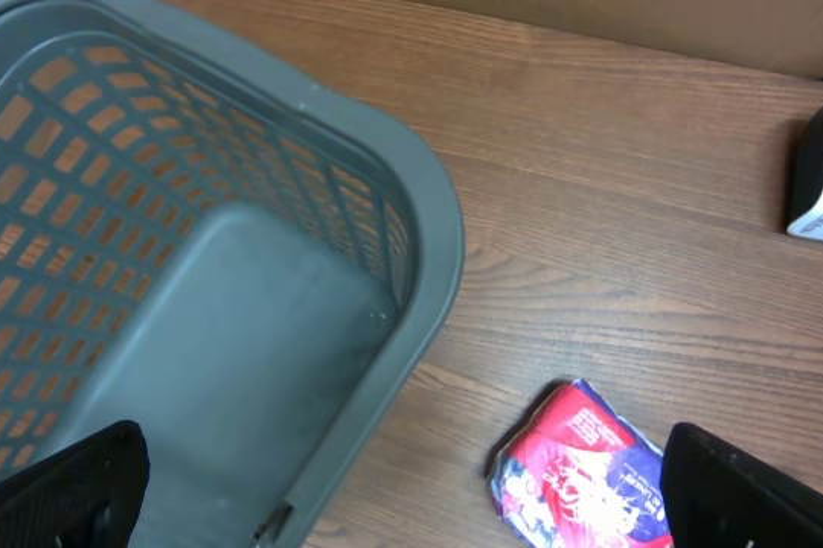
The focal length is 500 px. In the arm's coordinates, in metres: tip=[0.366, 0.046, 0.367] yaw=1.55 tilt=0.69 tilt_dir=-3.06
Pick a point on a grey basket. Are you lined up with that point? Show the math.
Grey basket: pixel (105, 121)
Going straight down, the gripper lands at: (427, 402)
Gap right in the picture ~ -0.219 m
Gap up in the picture ~ 0.190 m
Picture right, in the arm's axes = (cos(yaw), sin(yaw)) = (cos(1.55), sin(1.55)) = (0.021, 1.000)
Picture up, in the arm's axes = (-sin(yaw), cos(yaw)) = (-1.000, 0.021)
Move = gap right * picture right + gap up * picture up = -0.219 * (0.021, 1.000) + 0.190 * (-1.000, 0.021) = (-0.195, -0.215) m
Target = tip + move = (0.366, 0.046) + (-0.195, -0.215) = (0.171, -0.169) m
Distance to move = sqrt((-0.195)**2 + (-0.215)**2) = 0.290 m
Lined up (within 0.02 m)? 0.290 >= 0.02, so no
